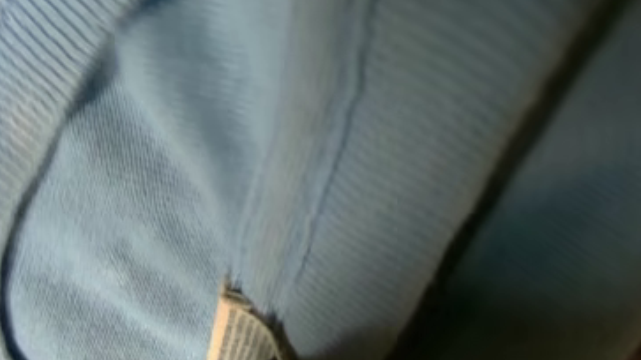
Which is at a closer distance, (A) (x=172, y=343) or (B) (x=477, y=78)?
(B) (x=477, y=78)

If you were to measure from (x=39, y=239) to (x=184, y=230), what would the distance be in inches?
1.08

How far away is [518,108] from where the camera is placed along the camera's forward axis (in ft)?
0.219

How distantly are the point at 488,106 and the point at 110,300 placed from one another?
0.064 metres

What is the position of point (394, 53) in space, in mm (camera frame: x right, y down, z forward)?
(8, -14, 64)

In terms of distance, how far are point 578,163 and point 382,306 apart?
30 millimetres

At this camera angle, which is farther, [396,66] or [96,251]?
[96,251]

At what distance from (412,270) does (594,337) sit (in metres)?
0.026

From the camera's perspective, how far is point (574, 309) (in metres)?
0.077

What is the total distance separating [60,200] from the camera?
0.283 ft

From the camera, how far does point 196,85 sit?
7.4 centimetres

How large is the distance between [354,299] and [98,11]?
5.0cm

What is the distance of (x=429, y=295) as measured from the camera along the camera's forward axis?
8.1 centimetres

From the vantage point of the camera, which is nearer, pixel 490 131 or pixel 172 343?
pixel 490 131

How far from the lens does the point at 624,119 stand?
66 mm

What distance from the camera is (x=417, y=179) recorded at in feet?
0.228

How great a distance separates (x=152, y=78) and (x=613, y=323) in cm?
6.8

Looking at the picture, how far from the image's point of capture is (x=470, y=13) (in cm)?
6.2

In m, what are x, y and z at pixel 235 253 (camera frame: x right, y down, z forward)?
(-0.012, 0.010, 0.079)

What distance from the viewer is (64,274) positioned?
0.091 metres

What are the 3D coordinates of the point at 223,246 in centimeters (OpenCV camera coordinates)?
(-1.4, 0.9, 8.0)
